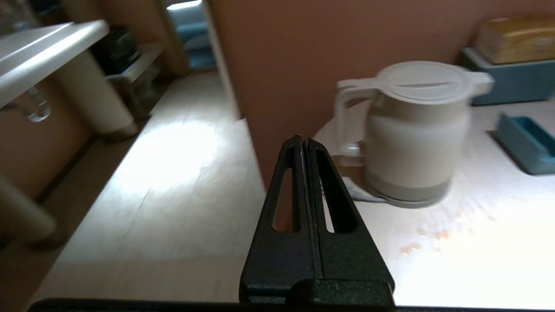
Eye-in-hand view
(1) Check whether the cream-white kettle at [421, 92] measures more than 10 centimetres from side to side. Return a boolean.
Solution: true
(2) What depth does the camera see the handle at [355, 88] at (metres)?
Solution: Maybe 0.410 metres.
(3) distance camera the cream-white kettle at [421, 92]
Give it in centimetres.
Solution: Maybe 37.3 centimetres.
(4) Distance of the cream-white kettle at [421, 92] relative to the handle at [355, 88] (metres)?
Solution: Approximately 0.086 metres.
